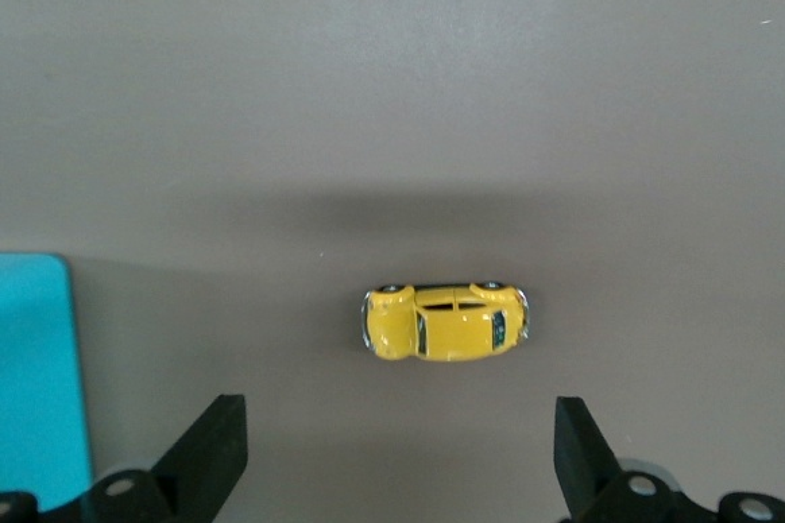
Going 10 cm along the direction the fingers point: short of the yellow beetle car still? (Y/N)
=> Y
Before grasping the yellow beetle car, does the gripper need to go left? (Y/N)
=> N
